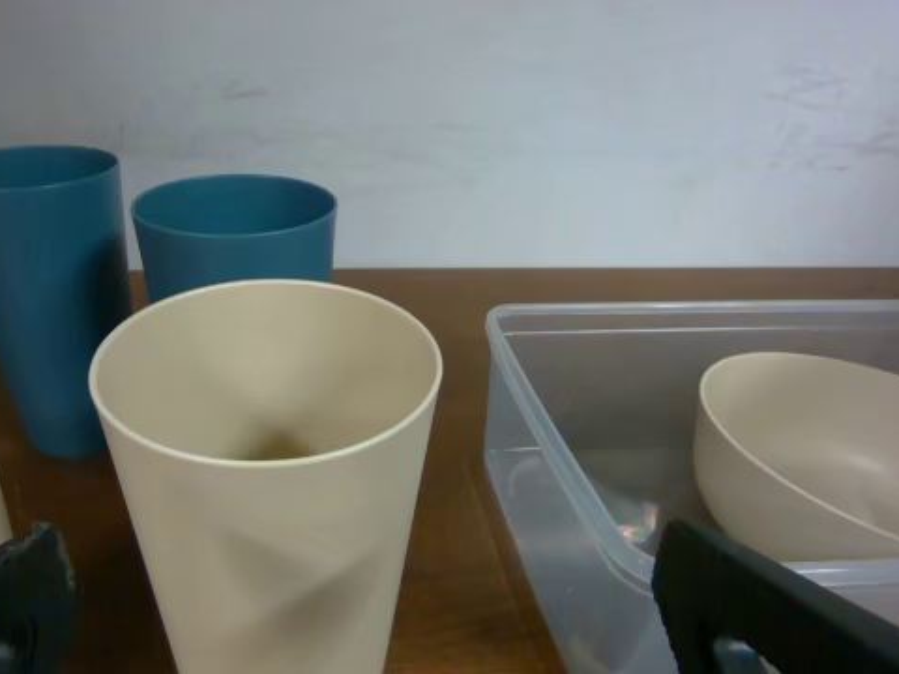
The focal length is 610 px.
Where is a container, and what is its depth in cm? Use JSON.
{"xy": [600, 366], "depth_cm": 35.9}
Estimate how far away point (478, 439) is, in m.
0.41
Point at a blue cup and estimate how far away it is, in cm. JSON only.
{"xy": [29, 203], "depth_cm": 27.9}
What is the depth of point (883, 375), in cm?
35.2
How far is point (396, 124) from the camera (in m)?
0.59
